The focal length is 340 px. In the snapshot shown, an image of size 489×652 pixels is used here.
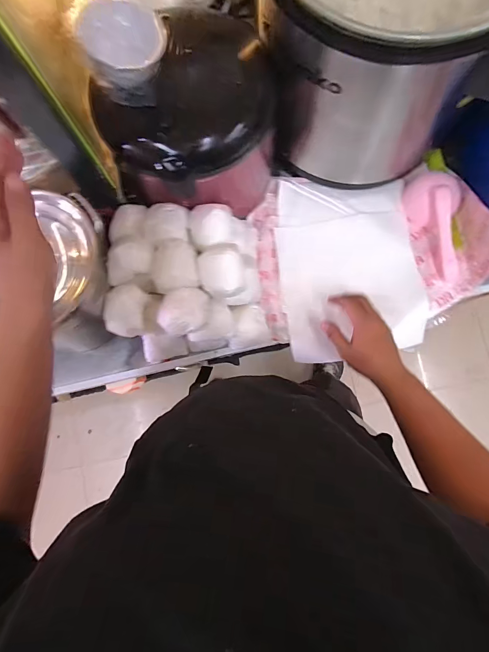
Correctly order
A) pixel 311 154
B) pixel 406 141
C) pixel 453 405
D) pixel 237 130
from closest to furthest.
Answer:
pixel 237 130 → pixel 406 141 → pixel 311 154 → pixel 453 405

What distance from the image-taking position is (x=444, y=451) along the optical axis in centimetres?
41.6

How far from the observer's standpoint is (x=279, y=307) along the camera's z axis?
61.5 centimetres

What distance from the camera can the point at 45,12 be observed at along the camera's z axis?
0.52m

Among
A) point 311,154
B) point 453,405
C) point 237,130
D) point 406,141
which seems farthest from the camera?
point 453,405

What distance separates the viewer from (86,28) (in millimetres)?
411

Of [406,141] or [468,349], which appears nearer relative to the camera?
[406,141]

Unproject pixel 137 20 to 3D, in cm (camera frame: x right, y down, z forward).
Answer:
(-13.9, -39.8, 44.1)

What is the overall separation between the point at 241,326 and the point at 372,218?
1.063ft

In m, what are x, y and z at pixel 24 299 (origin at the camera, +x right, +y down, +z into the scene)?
(-0.210, -0.026, 0.323)

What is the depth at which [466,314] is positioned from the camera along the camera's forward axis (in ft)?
4.63

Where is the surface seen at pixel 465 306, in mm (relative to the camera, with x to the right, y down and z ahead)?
(921, -81, 1411)

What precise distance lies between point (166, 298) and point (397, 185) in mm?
503

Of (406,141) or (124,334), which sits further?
(406,141)

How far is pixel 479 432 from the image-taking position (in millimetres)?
1418

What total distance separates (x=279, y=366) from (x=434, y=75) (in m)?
0.90

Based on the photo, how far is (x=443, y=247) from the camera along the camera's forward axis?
610mm

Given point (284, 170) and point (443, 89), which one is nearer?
point (443, 89)

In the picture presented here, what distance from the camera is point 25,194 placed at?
0.994 feet

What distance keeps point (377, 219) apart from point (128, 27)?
1.575ft

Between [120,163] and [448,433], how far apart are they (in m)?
0.58

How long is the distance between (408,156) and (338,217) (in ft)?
0.50

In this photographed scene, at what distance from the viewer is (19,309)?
32.3 cm
